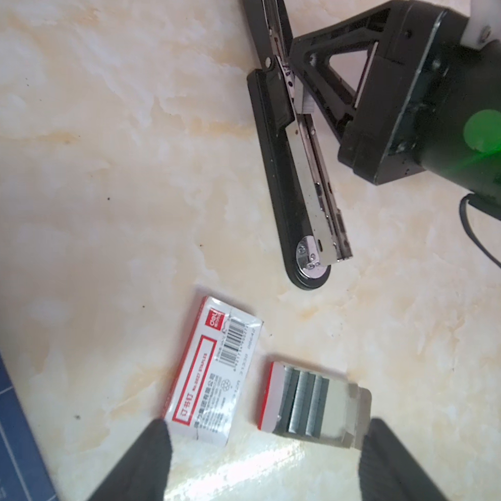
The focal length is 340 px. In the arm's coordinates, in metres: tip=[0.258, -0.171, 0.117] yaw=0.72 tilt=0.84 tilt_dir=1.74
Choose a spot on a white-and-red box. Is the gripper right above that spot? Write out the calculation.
White-and-red box: pixel (201, 405)
Where the gripper would land: (158, 384)
Gap right in the picture ≈ 0.020 m
Gap up in the picture ≈ -0.009 m
Picture right, in the arm's axes = (cos(yaw), sin(yaw)) = (cos(0.72), sin(0.72)) = (0.752, 0.659)
Picture up, in the arm's axes = (-sin(yaw), cos(yaw)) = (-0.659, 0.752)
Move = gap right * picture right + gap up * picture up = 0.020 * (0.752, 0.659) + (-0.009) * (-0.659, 0.752) = (0.021, 0.006) m
Target = tip + move = (0.258, -0.171) + (0.021, 0.006) = (0.279, -0.165) m
Distance to move = sqrt(0.021^2 + 0.006^2) = 0.022 m
Lined up (within 0.02 m)? 0.022 >= 0.02, so no
